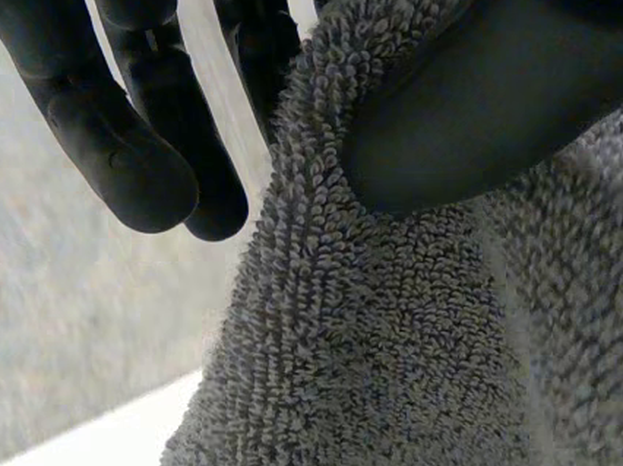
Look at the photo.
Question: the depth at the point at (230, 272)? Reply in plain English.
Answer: 65.5 centimeters or so.

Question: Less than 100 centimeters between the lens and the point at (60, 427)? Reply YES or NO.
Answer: YES

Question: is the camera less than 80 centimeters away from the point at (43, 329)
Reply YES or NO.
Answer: YES

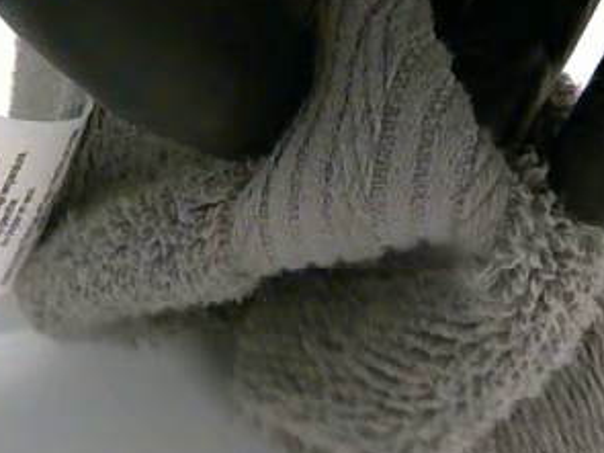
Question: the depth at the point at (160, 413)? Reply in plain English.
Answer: 17.8 centimeters or so.

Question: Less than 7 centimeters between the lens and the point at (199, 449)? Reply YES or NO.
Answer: NO

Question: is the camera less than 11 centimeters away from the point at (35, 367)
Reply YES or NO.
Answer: NO

